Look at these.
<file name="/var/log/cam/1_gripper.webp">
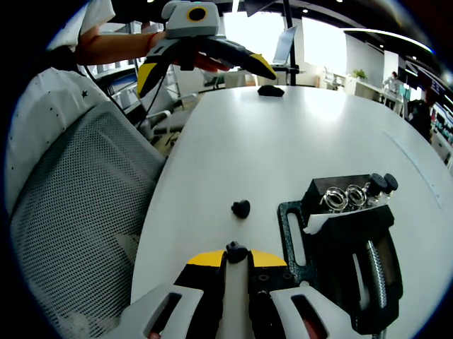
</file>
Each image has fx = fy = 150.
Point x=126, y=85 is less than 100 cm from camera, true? Nope.
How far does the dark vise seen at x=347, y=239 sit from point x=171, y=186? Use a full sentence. The real-world distance between point x=171, y=186 and the dark vise seen at x=347, y=239 is approximately 21.0 cm.
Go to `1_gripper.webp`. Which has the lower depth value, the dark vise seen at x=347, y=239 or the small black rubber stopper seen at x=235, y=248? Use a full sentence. Checking the dark vise seen at x=347, y=239 against the small black rubber stopper seen at x=235, y=248, the one with less depth is the dark vise.
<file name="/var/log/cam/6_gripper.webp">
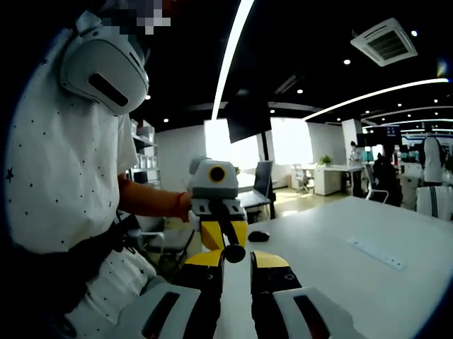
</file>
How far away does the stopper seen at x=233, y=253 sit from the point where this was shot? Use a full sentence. The distance from the camera to the stopper seen at x=233, y=253 is 13.1 cm.
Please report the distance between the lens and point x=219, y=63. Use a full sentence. The depth of point x=219, y=63 is 222.7 cm.
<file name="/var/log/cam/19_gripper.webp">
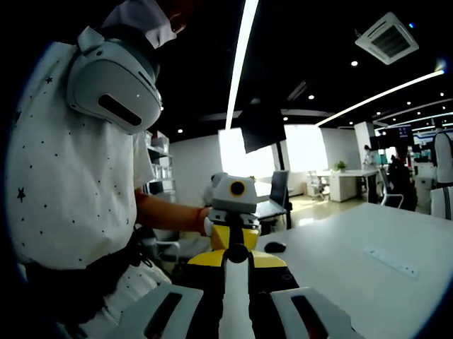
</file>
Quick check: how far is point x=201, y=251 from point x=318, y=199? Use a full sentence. distance from point x=201, y=251 to point x=318, y=199 is roughly 395.9 cm
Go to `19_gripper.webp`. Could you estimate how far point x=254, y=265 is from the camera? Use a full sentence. The distance from the camera to point x=254, y=265 comes out to 8.4 cm.
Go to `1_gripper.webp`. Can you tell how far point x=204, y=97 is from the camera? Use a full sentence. In camera coordinates, point x=204, y=97 has a depth of 53.7 cm.
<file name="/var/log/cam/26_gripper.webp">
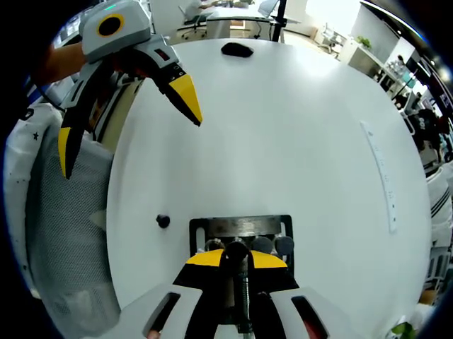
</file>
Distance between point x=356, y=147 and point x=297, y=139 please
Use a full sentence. Between point x=356, y=147 and point x=297, y=139, the distance is 16.1 cm.
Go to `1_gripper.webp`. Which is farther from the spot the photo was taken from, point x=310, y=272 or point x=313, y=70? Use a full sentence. Between point x=310, y=272 and point x=313, y=70, the one lying at greater depth is point x=313, y=70.
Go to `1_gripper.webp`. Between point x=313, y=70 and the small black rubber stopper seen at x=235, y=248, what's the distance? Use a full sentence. distance from point x=313, y=70 to the small black rubber stopper seen at x=235, y=248 is roughly 513.7 cm
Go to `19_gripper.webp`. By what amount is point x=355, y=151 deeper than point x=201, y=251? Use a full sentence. The front-to-back separation from point x=201, y=251 back to point x=355, y=151 is 324.3 cm.
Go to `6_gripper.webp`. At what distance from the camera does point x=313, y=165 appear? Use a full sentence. The camera is separated from point x=313, y=165 by 434.8 cm.
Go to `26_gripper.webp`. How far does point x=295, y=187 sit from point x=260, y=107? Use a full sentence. The 3D distance between point x=260, y=107 and point x=295, y=187 comes to 16.1 cm.
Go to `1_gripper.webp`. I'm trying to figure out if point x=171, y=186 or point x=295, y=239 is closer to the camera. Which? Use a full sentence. For point x=171, y=186 versus point x=295, y=239, closer to the camera is point x=295, y=239.
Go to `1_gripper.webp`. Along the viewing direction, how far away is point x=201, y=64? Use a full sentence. The depth of point x=201, y=64 is 19.5 cm.
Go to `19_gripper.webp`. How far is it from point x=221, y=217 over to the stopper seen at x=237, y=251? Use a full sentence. The distance from point x=221, y=217 to the stopper seen at x=237, y=251 is 11.3 cm.
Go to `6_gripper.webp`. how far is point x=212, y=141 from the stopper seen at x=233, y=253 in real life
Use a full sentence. The stopper seen at x=233, y=253 and point x=212, y=141 sit about 437.4 cm from each other.
